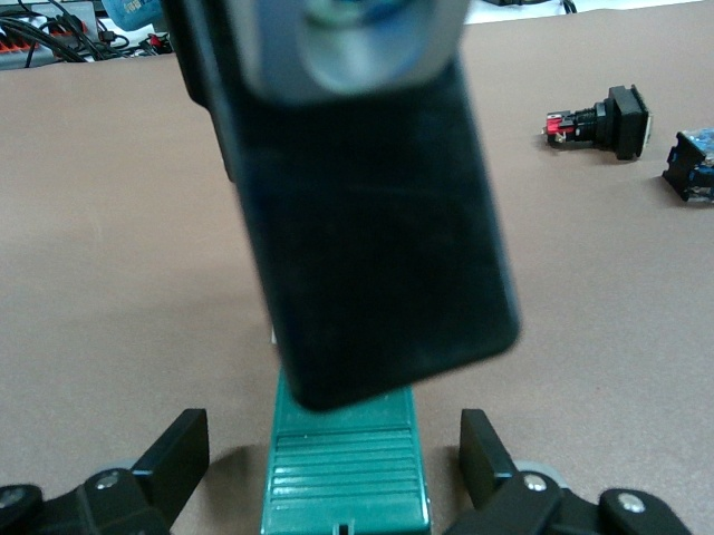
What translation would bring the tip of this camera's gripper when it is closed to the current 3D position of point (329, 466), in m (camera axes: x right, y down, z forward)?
(0.002, -0.010, -0.049)

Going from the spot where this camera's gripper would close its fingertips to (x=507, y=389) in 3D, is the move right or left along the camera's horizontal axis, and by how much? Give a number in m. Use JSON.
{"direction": "right", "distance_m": 0.067}

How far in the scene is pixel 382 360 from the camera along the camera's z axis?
9.7 centimetres

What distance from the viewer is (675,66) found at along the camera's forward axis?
0.421 metres

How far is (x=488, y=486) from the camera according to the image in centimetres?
11.7

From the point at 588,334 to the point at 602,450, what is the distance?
0.174 ft

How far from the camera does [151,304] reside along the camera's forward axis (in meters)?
0.217

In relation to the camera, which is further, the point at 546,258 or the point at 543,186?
the point at 543,186

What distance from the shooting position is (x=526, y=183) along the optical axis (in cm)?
27.8

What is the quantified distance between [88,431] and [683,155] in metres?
0.334

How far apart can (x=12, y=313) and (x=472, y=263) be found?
238 mm

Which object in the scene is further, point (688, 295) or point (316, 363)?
point (688, 295)

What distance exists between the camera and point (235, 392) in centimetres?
17.4

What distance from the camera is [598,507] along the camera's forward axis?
99 mm

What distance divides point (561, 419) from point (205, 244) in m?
0.203

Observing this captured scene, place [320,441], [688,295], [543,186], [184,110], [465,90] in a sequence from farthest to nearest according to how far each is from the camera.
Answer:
[184,110] > [543,186] > [688,295] > [320,441] > [465,90]

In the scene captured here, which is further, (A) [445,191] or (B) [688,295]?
(B) [688,295]

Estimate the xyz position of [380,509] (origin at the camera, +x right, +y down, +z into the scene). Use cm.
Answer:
(0.5, 5.9, 10.7)

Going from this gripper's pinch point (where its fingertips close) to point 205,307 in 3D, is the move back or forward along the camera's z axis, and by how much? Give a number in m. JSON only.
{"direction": "forward", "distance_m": 0.049}

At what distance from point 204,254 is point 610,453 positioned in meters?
0.213

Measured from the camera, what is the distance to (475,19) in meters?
0.628

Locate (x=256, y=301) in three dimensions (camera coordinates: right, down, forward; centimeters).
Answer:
(-5.2, 1.4, 21.4)

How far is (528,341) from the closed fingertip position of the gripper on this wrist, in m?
0.090

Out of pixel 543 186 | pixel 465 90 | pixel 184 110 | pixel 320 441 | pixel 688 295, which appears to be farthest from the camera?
pixel 184 110

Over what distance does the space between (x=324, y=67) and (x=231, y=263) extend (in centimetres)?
16.5

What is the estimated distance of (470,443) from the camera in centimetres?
13.7

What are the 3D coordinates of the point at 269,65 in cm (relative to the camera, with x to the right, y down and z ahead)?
(-1.9, -4.3, 8.9)
